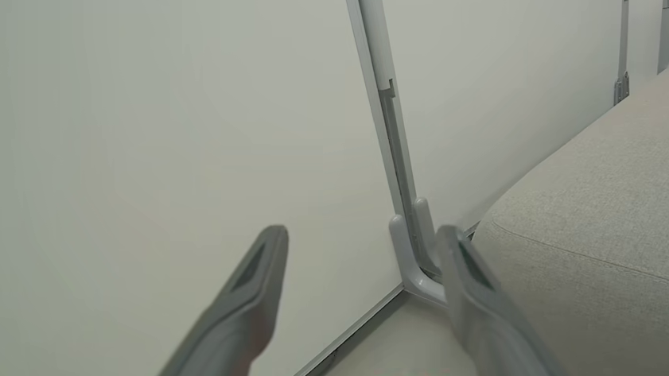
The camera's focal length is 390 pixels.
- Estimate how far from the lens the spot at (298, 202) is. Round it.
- Estimated at 65 centimetres.
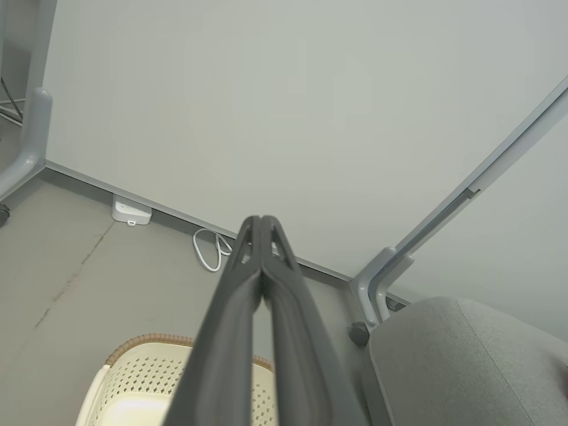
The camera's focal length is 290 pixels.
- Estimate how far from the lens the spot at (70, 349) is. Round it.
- Estimated at 47 centimetres.
